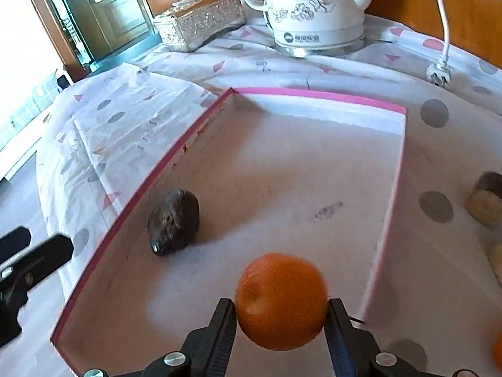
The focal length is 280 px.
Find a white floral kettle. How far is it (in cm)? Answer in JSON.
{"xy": [314, 4], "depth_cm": 28.3}
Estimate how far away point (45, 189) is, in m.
0.329
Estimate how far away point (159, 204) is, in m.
0.198
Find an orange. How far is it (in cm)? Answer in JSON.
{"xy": [281, 298], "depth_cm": 9.8}
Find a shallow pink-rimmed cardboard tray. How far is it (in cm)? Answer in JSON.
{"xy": [284, 171], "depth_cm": 22.8}
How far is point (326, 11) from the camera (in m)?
0.290
